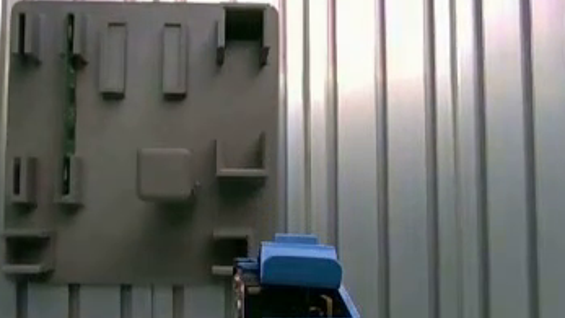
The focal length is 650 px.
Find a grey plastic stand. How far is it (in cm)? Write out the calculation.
Pixel: (142, 106)
Endpoints: (140, 282), (145, 3)
Size in pixels = √((145 - 140)² + (282 - 3)²) = 279 px
Physical size ≈ 21.3 cm
Distance = focal length × physical size / size in pixels = 650 × 21.3 / 279 = 49.6 cm
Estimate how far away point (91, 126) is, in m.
0.490
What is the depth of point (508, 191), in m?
0.507
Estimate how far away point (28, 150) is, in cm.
48.7
